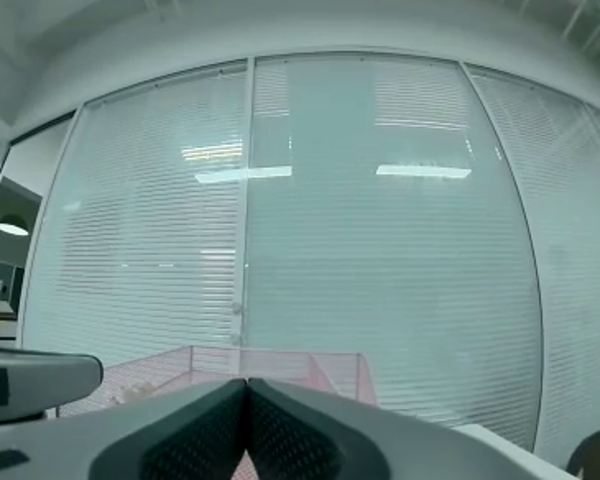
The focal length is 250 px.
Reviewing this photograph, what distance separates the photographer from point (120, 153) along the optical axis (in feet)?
3.329

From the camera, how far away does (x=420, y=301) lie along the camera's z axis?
0.774 metres

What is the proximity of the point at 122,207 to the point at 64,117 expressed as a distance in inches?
45.43

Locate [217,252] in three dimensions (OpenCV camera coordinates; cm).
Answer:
(-28.2, 4.1, 82.0)

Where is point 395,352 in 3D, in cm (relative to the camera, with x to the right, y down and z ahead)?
(30.6, 34.1, 72.2)

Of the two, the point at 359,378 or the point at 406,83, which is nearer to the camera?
the point at 359,378

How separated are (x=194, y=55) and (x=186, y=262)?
1279 mm

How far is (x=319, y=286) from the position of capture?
790mm

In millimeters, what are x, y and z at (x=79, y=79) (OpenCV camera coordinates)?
(-1579, -1280, 1251)

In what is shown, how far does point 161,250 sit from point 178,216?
0.490 feet

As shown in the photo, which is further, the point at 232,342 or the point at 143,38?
the point at 143,38

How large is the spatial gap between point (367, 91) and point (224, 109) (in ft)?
2.184

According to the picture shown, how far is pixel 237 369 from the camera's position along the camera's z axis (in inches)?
16.31

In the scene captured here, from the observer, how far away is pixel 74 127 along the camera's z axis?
109.8cm

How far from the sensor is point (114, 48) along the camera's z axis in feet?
4.466

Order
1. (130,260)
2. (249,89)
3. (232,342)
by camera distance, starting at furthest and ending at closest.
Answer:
1. (249,89)
2. (130,260)
3. (232,342)

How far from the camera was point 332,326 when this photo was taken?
748 mm

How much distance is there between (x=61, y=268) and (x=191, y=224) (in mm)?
697

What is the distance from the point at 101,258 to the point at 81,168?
61.6cm

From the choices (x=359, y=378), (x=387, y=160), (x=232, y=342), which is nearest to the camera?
(x=359, y=378)

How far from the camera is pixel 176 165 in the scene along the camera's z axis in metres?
0.965

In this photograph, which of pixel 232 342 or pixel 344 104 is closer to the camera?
pixel 232 342

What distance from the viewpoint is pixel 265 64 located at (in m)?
1.165
